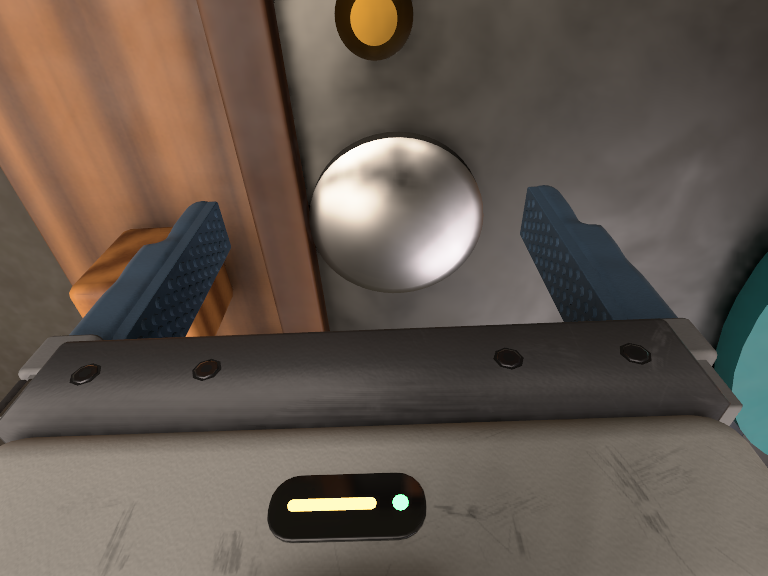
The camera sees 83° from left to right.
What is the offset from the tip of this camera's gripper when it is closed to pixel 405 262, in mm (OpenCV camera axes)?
(15, 13, 65)

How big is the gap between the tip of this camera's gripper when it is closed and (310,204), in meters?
0.058

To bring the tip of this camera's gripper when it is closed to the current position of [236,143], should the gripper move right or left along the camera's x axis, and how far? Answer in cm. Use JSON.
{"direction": "left", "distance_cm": 5.7}

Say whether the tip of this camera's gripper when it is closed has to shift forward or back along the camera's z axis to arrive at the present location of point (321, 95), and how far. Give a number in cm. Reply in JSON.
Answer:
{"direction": "forward", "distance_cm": 2.5}

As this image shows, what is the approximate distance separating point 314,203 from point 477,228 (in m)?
0.081

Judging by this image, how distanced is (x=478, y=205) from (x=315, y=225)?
0.080 meters

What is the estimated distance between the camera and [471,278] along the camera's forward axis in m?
0.246

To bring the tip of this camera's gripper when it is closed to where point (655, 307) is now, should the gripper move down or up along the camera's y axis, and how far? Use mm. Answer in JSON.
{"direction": "down", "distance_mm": 31}

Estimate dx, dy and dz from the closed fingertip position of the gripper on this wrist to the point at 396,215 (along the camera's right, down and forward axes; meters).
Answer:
(0.010, -0.009, 0.049)

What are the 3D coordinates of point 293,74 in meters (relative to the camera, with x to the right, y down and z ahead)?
(-0.038, -0.089, 0.182)

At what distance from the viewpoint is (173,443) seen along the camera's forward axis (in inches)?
2.42

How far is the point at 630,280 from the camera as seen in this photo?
4.22 inches

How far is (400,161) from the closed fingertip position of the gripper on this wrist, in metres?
0.046

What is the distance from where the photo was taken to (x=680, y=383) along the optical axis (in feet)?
0.217

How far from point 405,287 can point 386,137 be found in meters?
0.081

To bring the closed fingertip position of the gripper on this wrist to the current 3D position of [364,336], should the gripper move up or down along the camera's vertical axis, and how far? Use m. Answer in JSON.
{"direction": "down", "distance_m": 0.035}

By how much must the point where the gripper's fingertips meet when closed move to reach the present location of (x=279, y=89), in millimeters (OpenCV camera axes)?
(-37, -51, 8)

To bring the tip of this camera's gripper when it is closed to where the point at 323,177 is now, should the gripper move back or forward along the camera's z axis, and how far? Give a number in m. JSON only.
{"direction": "forward", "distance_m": 0.039}

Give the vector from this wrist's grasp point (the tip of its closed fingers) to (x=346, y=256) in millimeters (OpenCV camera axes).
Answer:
(-15, 10, 62)

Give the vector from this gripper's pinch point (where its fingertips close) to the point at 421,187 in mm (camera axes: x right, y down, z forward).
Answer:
(22, -21, 40)
